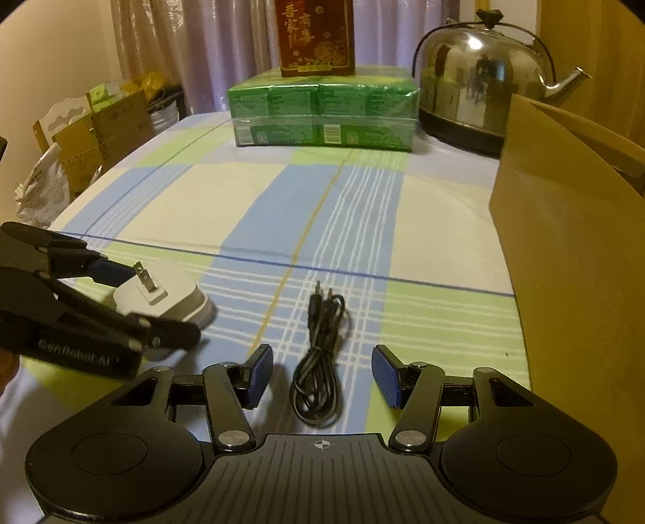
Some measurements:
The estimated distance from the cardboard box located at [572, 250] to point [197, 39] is 166.8 cm.
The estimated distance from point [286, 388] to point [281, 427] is 2.4 cm.
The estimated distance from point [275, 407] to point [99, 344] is 9.7 cm.
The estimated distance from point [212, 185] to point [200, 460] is 34.2 cm.
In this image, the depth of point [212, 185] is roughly 33.6 cm.
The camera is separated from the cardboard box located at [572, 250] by 11.8 cm.
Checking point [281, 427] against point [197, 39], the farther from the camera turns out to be point [197, 39].
